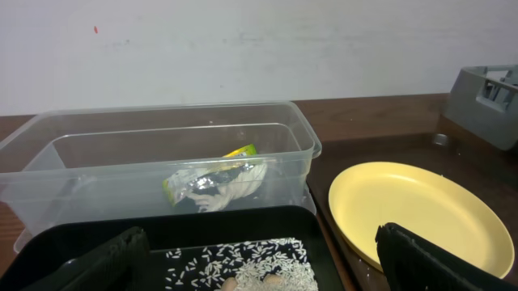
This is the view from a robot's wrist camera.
State the lateral offset of the yellow plate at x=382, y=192 with respect to the gripper tips. Answer in cm. Round it. right 16 cm
State the lateral offset of the brown serving tray at x=435, y=153 with respect to the gripper tips. Answer in cm. Round it. right 29 cm
State the lateral offset of the black tray at x=63, y=242 with respect to the gripper tips. Answer in cm. Round it. left 19 cm
Depth estimate for the black tray at x=63, y=242, please. Answer in cm. Round it. 25 cm
